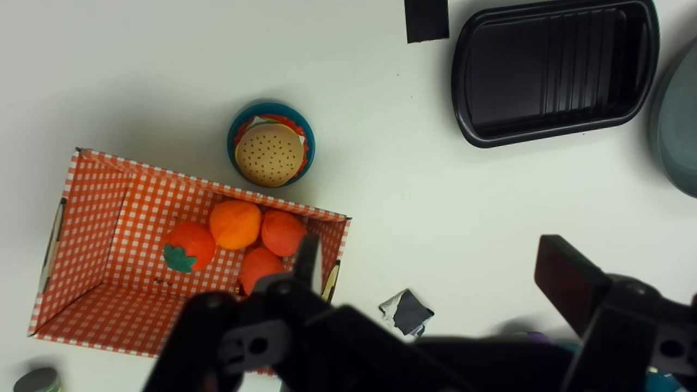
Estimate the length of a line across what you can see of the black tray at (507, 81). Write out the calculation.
True span ≈ 24.7 cm
Edge pixels: (451, 83), (659, 54)
Apparent span = √((659 − 451)² + (83 − 54)²) = 210 px
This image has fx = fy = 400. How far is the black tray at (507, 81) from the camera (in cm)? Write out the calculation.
Depth = focal length × true span ÷ apparent span = 400 × 24.7 ÷ 210 = 47.0 cm
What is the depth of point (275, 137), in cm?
40.1
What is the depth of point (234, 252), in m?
0.48
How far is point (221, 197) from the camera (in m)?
0.47
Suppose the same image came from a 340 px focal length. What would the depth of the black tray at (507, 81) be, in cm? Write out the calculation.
Depth = focal length × true span ÷ apparent span = 340 × 24.7 ÷ 210 = 40.0 cm
